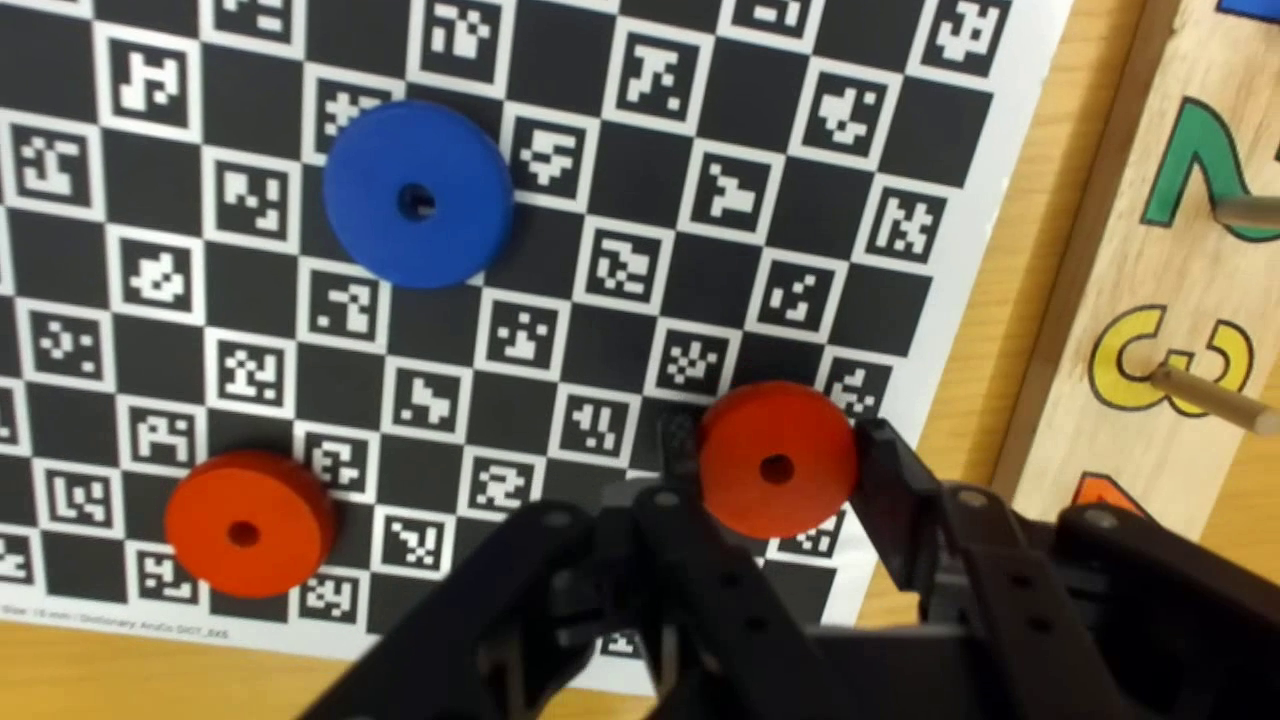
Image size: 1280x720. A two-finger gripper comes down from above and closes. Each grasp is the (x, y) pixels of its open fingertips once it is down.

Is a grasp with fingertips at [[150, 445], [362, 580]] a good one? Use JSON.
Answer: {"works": true}

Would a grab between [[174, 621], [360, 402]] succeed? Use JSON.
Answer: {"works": true}

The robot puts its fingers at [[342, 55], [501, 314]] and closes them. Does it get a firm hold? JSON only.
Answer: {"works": true}

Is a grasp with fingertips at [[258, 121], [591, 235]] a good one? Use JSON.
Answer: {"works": true}

